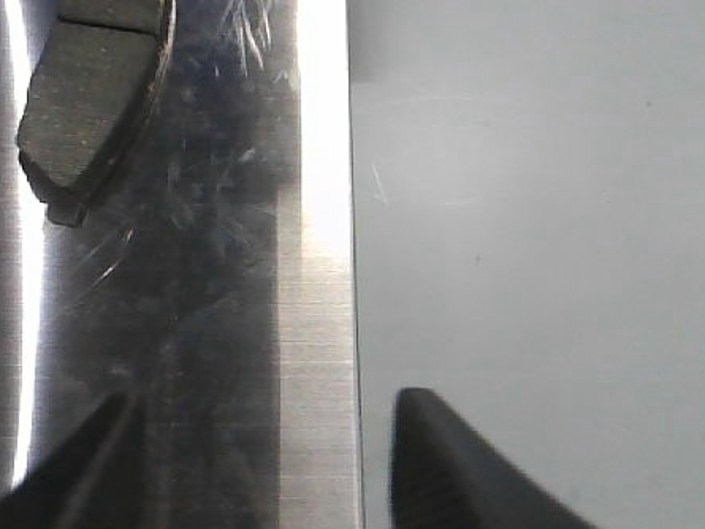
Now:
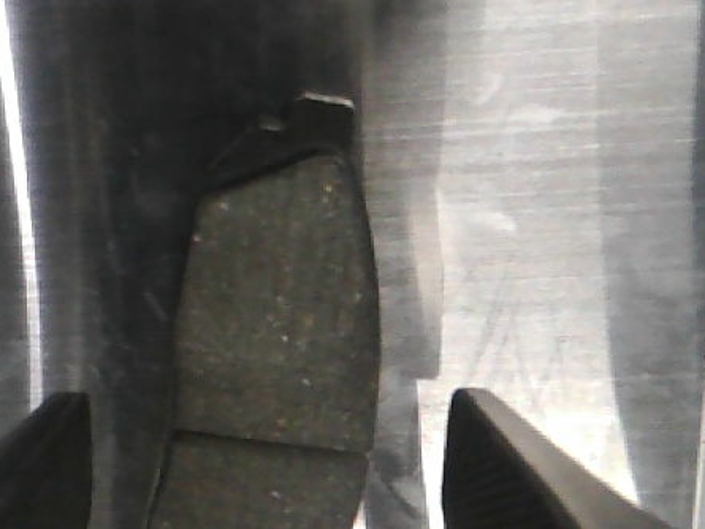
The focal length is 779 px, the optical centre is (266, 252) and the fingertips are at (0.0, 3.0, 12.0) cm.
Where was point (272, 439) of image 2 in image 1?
[105, 21]
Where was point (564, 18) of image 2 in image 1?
out of view
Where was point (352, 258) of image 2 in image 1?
out of view
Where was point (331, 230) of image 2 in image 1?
out of view
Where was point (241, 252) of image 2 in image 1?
out of view
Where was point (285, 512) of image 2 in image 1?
[107, 60]
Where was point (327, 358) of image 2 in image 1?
out of view
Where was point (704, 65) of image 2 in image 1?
out of view
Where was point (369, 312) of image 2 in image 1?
out of view
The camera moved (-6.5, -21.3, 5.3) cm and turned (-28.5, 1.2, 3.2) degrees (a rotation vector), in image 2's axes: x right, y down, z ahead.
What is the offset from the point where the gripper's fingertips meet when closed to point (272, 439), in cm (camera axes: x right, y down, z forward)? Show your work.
Match in image 1: (105, 21)
Lens distortion: small
Without the rotation = (105, 21) rotated by (28.5, -1.2, -3.2) degrees = (-3, -515)
Parallax in y = -515 - 439 = -954 px
Pixels from centre = -515 - 252 = -767 px
Depth = (focal length · move down - pixels from centre · move ahead) / parallax = (779 · (-21.3) - (-767) · 5.3) / (-954) = (-16592.7 - (-4065.1)) / (-954) = -12527.6 / (-954) = 13.1 cm
Right of the camera = (x - centre x) · depth / focal length = (272 - 266) · 13.1 / 779 = 0.1 cm
Down from the camera = (y - centre y) · depth / focal length = (439 - 252) · 13.1 / 779 = 3.1 cm
From the fingertips = (right, down, depth) - fingertips = (0.1, 3.1, 13.1) - (0.0, 3.0, 12.0) = (0.1, 0.1, 1.1) cm
Would the fingertips close on that exact spot? maybe
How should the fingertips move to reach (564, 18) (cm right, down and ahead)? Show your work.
Match in image 1: out of view, so can't triangulate
Depth ≈ 12.7 cm
Right of the camera = (x - centre x) · depth / focal length = (564 - 266) · 12.7 / 779 = 4.9 cm
Down from the camera = (y - centre y) · depth / focal length = (18 - 252) · 12.7 / 779 = -3.8 cm
From the fingertips = (right, down, depth) - fingertips = (4.9, -3.8, 12.7) - (0.0, 3.0, 12.0) = (4.9, -6.8, 0.7) cm
Would the fingertips close on that exact spot? no
